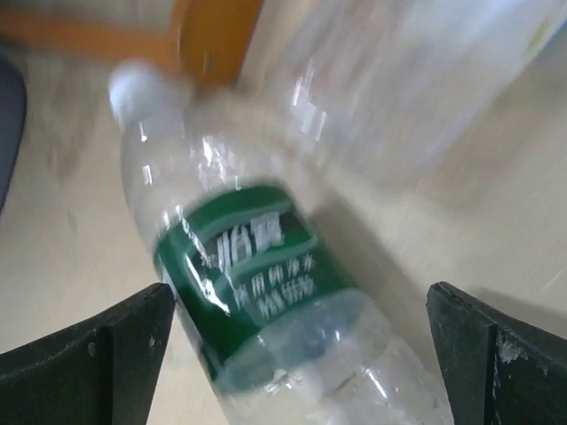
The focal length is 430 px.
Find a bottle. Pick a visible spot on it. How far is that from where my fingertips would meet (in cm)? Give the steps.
Where the fingertips would meet: pixel (299, 291), depth ~ 15.0 cm
Bottle: pixel (334, 403), depth ~ 13.2 cm
Forward = object depth - fingertip depth = 13.2 - 15.0 = -1.8 cm
Right of the fingertips ~ 1.1 cm
Down from the fingertips ~ 3.3 cm
Total distance = sqrt(forward**2 + right**2 + down**2) = sqrt((-1.8)**2 + 1.1**2 + 3.3**2) = 3.9 cm
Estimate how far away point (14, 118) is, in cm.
34.7
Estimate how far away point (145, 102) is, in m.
0.199
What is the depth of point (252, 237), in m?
0.143
